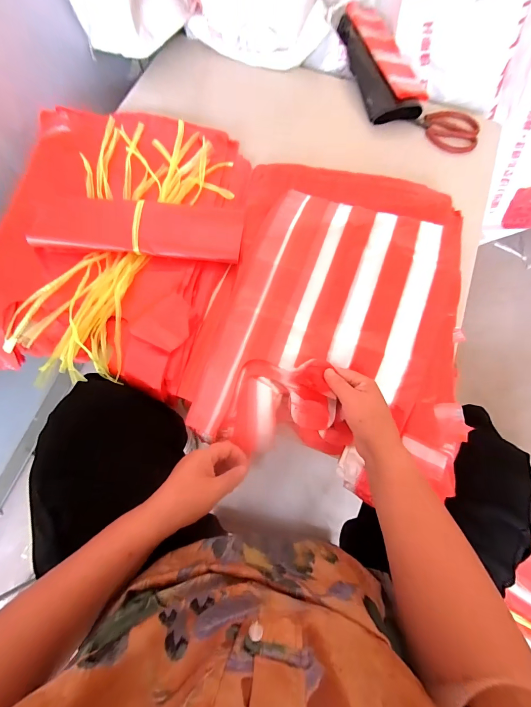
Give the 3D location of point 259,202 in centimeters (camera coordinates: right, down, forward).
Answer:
(-1.2, -28.0, 58.9)

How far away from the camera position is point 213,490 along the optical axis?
372 millimetres

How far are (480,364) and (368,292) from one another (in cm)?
77.4

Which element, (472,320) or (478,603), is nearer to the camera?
(478,603)

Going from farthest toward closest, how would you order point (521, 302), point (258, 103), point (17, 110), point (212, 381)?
point (521, 302) > point (258, 103) > point (17, 110) > point (212, 381)

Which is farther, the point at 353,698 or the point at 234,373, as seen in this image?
the point at 234,373

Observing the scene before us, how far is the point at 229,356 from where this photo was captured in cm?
47.5

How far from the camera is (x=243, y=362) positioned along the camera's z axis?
1.552ft

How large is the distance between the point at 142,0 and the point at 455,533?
102.6 cm

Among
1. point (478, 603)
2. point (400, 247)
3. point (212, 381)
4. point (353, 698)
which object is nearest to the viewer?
point (353, 698)

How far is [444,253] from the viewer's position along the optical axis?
1.701 ft

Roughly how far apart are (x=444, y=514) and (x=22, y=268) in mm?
696

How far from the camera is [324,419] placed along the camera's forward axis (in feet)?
1.467

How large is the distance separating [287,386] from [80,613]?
1.084 ft

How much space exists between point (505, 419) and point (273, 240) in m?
0.947

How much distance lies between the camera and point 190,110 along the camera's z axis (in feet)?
2.468

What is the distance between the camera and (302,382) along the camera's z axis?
1.460 feet

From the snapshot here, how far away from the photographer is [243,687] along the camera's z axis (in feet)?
0.622

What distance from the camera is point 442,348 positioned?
49.1 centimetres

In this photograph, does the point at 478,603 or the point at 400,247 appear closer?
the point at 478,603

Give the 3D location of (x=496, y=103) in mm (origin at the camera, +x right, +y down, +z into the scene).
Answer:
(556, -601, 766)

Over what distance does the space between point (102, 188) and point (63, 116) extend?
0.607 ft

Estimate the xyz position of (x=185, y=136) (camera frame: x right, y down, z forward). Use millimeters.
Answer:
(-153, -418, 613)
